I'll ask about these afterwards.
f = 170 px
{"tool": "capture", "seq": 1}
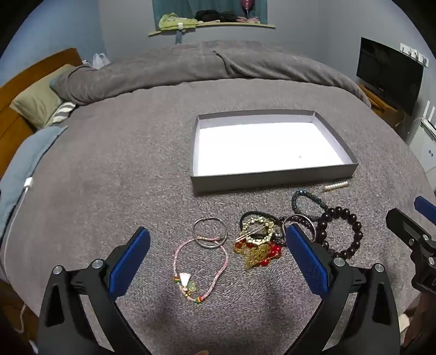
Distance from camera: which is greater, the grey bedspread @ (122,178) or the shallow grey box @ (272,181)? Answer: grey bedspread
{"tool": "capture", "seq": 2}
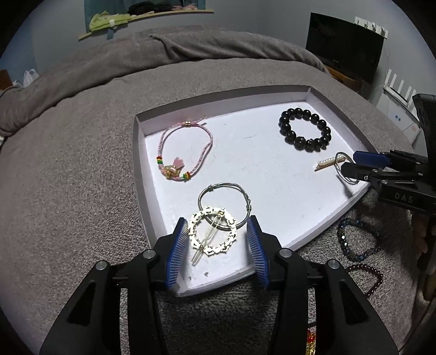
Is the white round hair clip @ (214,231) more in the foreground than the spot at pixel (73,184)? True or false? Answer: true
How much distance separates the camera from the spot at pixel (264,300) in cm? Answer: 9.6
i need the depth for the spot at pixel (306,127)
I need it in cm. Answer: 21.9
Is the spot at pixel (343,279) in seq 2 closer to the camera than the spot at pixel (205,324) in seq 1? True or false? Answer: true
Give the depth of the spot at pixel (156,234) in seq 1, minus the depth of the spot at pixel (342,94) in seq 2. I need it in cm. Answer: -15.3
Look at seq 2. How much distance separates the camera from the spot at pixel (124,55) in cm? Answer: 38.4
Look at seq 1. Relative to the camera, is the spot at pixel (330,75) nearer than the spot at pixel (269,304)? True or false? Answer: false
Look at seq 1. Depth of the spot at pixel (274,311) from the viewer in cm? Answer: 13.4
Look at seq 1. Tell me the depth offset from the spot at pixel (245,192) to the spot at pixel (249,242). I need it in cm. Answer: -5.7
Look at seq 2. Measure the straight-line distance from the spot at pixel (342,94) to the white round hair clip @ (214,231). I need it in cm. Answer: 54.9
